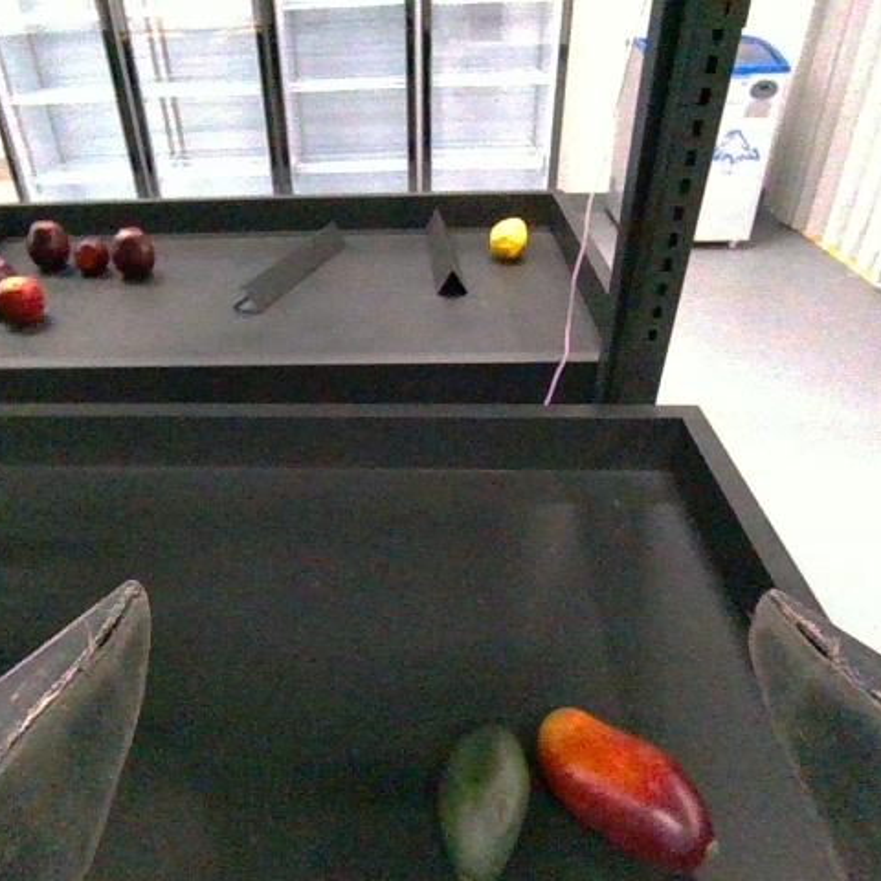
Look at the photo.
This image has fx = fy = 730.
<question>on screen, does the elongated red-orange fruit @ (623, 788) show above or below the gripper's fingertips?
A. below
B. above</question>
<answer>A</answer>
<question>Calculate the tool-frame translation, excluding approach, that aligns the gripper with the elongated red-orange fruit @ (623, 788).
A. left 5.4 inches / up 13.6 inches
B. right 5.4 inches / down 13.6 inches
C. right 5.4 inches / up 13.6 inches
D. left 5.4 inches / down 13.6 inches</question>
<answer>B</answer>
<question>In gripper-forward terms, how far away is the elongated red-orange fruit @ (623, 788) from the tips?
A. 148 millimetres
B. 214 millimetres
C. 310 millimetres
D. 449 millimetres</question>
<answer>B</answer>
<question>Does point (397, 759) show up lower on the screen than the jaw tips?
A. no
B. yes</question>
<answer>B</answer>
